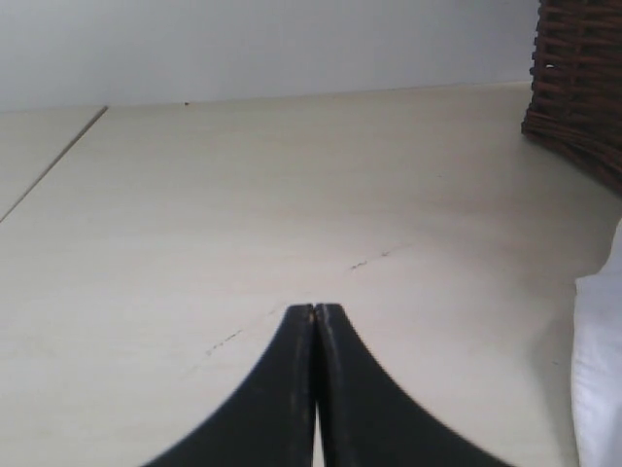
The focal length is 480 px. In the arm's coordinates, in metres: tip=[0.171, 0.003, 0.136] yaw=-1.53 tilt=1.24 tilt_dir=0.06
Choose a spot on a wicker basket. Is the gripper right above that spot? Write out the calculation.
Wicker basket: pixel (573, 117)
Where the gripper would land: below the picture
Error right in the picture ≈ 0.234 m
Error up in the picture ≈ 0.324 m
Picture right, in the arm's axes = (cos(yaw), sin(yaw)) = (cos(-1.53), sin(-1.53)) = (0.041, -0.999)
Picture up, in the arm's axes = (-sin(yaw), cos(yaw)) = (0.999, 0.041)
Move = error right × picture right + error up × picture up = 0.234 × (0.041, -0.999) + 0.324 × (0.999, 0.041) = (0.333, -0.220) m
Target = tip + move = (0.171, 0.003) + (0.333, -0.220) = (0.504, -0.217) m
Length of the move = √(0.333² + (-0.220)²) = 0.399 m
Lined up (within 0.02 m)? 0.399 ≥ 0.02, so no
